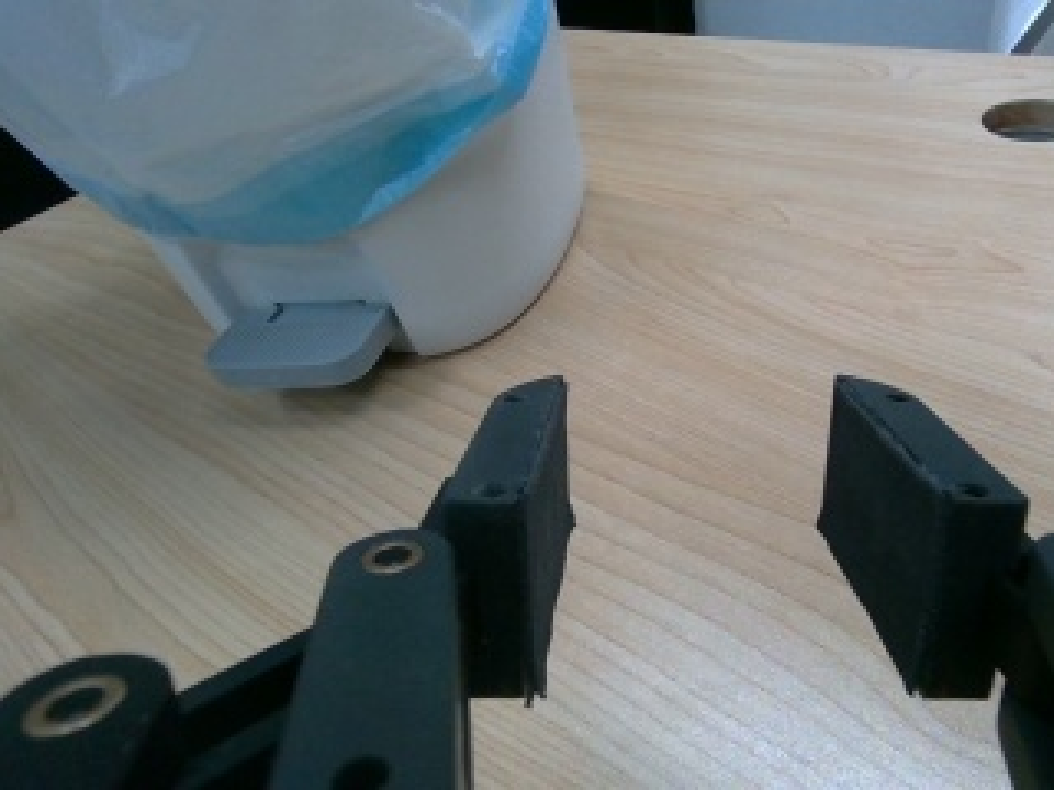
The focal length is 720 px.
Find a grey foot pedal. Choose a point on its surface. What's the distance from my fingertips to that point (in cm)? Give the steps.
Where the fingertips would meet: at (694, 436), depth ≈ 11.2 cm
Grey foot pedal: at (298, 347), depth ≈ 26.2 cm
Ahead = object depth - fingertip depth = 26.2 - 11.2 = 15.0 cm
Right of the fingertips ≈ -13.3 cm
Down from the fingertips ≈ -2.4 cm
Distance = √(ahead² + right² + down²) = √(15.0² + (-13.3)² + (-2.4)²) = 20.2 cm
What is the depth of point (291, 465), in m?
0.262
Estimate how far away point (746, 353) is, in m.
0.268
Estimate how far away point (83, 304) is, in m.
0.383
